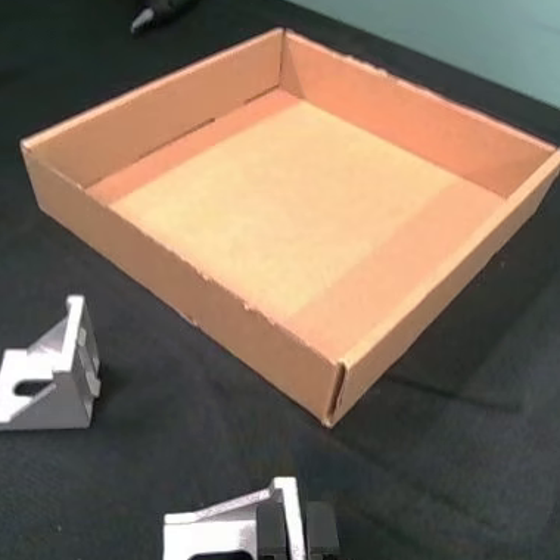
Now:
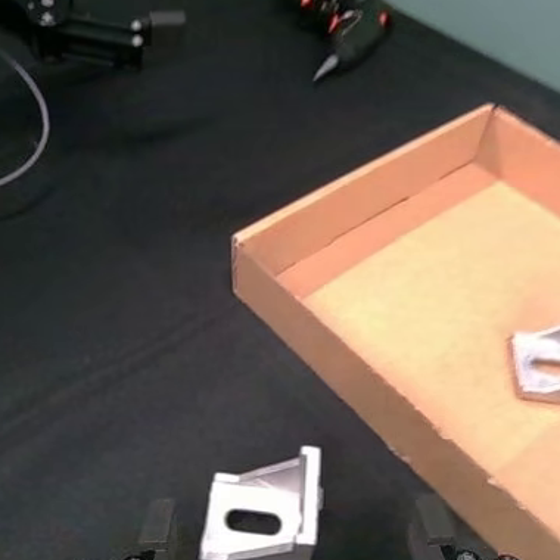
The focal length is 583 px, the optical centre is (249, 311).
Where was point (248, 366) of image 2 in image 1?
[49, 266]
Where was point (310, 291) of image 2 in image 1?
[114, 198]
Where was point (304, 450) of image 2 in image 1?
[69, 300]
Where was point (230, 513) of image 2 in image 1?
[19, 384]
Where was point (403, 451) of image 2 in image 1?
[191, 315]
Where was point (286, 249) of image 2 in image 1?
[86, 162]
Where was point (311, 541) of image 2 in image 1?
[67, 368]
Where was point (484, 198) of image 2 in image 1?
[286, 114]
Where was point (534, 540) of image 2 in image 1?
[291, 355]
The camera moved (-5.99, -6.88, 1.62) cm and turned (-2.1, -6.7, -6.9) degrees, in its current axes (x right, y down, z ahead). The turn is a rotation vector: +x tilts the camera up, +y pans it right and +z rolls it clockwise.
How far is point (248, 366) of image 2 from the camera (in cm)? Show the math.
Same point in image 1: (49, 266)
Lens distortion: small
With the camera's turn undone = (49, 266) rotated by (2.1, 6.7, 6.9) degrees = (130, 227)
Parallax in y = 227 - 366 = -139 px
Pixels from centre = 227 - 311 = -84 px
Depth = (focal length × move down - pixels from centre × move ahead) / parallax = (583 × (-6.88) - (-84) × 1.62) / (-139) = (-4011.04 - (-136.08)) / (-139) = -3874.96 / (-139) = 27.9 cm
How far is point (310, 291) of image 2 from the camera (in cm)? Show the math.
Same point in image 1: (114, 198)
Lens distortion: small
With the camera's turn undone = (114, 198) rotated by (2.1, 6.7, 6.9) degrees = (199, 167)
Parallax in y = 167 - 291 = -124 px
Pixels from centre = 167 - 311 = -144 px
Depth = (focal length × move down - pixels from centre × move ahead) / parallax = (583 × (-6.88) - (-144) × 1.62) / (-124) = (-4011.04 - (-233.28)) / (-124) = -3777.76 / (-124) = 30.5 cm
